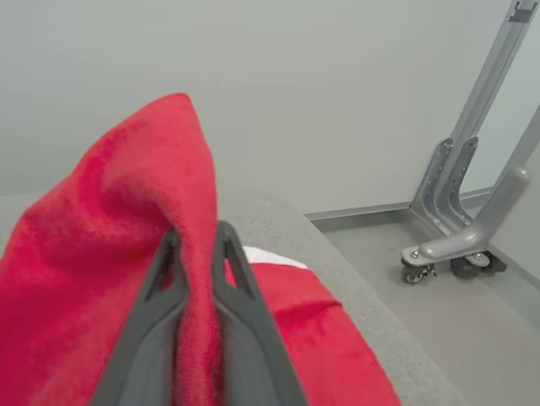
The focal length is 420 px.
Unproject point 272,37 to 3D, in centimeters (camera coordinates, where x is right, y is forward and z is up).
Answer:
(0.2, 61.3, 24.1)

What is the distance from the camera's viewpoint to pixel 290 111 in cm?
69.8

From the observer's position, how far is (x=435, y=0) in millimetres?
671

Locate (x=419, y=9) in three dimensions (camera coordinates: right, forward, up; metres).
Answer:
(0.222, 0.672, 0.293)

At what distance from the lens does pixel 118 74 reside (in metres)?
0.557

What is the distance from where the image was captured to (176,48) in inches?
22.42

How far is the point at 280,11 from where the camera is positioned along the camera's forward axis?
1.950 ft

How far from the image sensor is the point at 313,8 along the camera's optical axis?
611mm

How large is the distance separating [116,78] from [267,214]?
0.340 m

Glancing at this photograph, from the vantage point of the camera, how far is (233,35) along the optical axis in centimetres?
59.0

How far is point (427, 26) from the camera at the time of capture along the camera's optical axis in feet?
2.276

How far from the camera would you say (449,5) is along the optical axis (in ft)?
2.255

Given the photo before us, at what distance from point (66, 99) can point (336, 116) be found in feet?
1.441

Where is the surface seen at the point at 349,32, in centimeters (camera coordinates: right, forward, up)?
(11.6, 65.2, 25.7)

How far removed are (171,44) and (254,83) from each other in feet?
0.476
